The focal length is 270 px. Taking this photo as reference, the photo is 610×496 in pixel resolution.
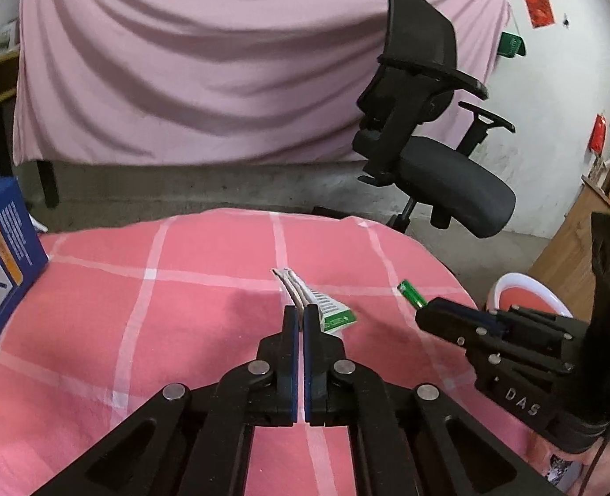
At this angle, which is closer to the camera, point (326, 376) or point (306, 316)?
point (326, 376)

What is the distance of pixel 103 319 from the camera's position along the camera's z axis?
13.5cm

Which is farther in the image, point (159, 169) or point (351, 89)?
point (159, 169)

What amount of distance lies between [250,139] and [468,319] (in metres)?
0.860

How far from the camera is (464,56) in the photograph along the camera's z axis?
750 millimetres

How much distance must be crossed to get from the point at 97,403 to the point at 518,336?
25.6 centimetres

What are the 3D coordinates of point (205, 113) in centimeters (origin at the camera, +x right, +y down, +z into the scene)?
(-31.3, -42.6, 74.2)

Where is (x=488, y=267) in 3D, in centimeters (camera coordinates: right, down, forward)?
(103.1, 11.1, 126.2)

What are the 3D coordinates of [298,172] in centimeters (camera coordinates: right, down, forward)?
(-2.5, -30.6, 106.9)

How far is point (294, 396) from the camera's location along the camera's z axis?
66 millimetres

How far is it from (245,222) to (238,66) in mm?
703

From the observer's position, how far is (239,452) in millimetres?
42

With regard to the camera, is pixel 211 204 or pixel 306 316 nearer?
pixel 306 316

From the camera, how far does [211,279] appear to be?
0.626 feet

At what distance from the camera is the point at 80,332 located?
120mm

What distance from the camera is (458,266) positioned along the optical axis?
1.179 meters

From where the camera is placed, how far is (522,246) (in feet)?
5.394

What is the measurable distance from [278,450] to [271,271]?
0.134 m

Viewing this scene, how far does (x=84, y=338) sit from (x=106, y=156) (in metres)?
0.873

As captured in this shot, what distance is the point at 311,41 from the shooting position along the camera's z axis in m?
0.671

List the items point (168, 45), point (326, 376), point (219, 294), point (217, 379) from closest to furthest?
point (326, 376)
point (217, 379)
point (219, 294)
point (168, 45)

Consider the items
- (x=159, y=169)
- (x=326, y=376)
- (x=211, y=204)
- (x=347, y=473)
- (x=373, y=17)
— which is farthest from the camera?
(x=211, y=204)

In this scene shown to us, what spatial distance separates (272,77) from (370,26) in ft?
1.264
